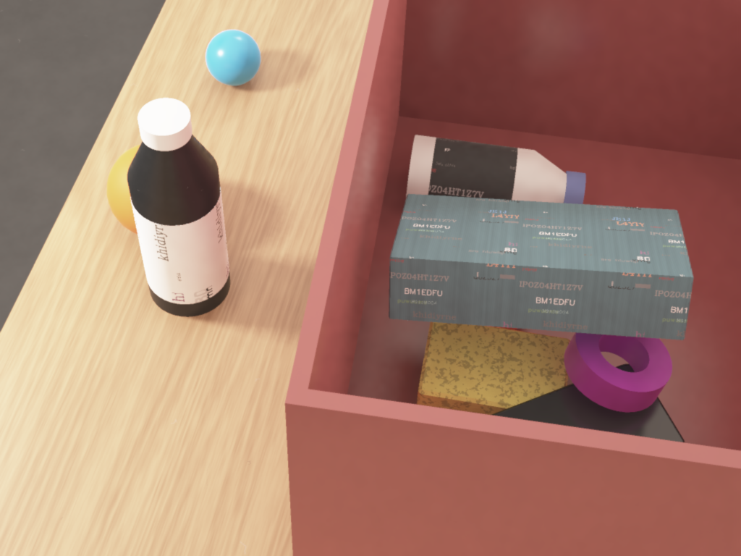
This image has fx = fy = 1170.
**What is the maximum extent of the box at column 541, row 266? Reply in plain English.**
Probably 166 millimetres.

